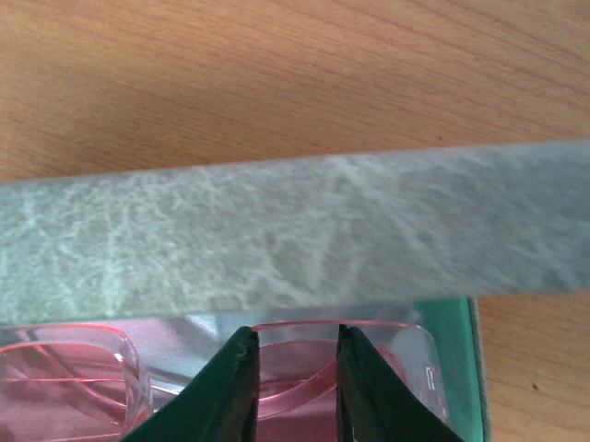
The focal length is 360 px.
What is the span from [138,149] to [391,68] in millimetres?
94

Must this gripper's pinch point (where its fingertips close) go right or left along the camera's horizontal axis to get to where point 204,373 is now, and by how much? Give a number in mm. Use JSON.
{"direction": "left", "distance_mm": 19}

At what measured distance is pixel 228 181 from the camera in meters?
0.040

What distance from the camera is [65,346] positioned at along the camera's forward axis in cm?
12.2

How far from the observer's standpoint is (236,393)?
2.41 inches

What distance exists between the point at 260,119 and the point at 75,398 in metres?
0.114

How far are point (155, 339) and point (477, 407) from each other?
0.106 m

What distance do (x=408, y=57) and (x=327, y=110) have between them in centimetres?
3.5

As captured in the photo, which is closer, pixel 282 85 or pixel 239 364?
pixel 239 364

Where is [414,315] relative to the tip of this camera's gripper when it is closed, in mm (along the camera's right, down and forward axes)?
(38, -1, 23)

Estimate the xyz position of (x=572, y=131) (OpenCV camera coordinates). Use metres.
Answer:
(0.095, -0.030, 0.122)

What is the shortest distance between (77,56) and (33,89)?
0.067 feet

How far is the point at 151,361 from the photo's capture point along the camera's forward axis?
118mm

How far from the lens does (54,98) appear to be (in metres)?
0.131

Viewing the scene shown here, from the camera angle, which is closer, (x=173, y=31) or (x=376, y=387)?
(x=376, y=387)

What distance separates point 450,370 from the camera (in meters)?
0.116

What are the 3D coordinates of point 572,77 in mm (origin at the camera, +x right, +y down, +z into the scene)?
(96, -49, 124)

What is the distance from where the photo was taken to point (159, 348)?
118mm

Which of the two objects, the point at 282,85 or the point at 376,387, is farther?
the point at 282,85

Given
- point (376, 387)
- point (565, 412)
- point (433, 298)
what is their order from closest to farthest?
point (433, 298) < point (376, 387) < point (565, 412)

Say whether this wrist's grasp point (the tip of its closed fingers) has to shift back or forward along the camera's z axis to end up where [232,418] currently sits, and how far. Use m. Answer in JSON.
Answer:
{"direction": "back", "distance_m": 0.039}

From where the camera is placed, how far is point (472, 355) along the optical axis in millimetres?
116

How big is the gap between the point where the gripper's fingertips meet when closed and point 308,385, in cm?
2.9

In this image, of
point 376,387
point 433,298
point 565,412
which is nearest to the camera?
point 433,298

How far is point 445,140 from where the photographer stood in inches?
4.87

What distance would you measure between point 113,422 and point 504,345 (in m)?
0.131

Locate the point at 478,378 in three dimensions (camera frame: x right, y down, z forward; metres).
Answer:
(0.060, 0.052, 0.116)
